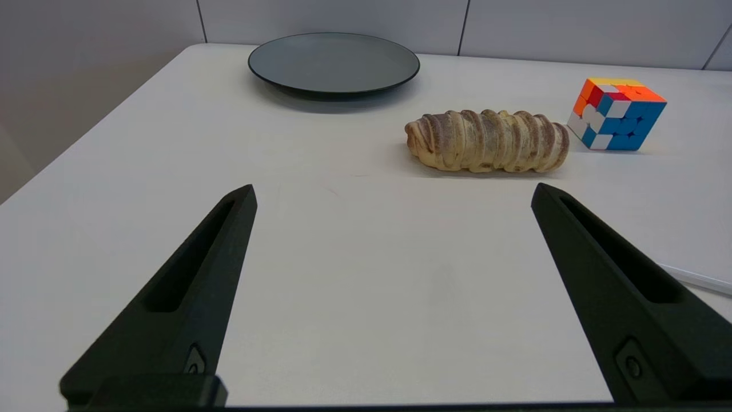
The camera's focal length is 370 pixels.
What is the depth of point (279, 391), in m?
0.188
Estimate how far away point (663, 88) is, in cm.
53.6
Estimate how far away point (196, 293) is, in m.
0.076
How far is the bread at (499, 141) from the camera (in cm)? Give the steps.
Real size: about 14.3 cm
Edges: (407, 141), (568, 141)
Size in the image = 568 - 407 = 161 px
Distance from the camera = focal length * real size / size in the image = 370 * 14.3 / 161 = 32.9 cm
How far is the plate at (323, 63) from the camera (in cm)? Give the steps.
Real size: about 21.9 cm
Edges: (249, 64), (419, 64)
Size in the image = 419 - 249 = 170 px
Distance from the camera = focal length * real size / size in the image = 370 * 21.9 / 170 = 47.7 cm
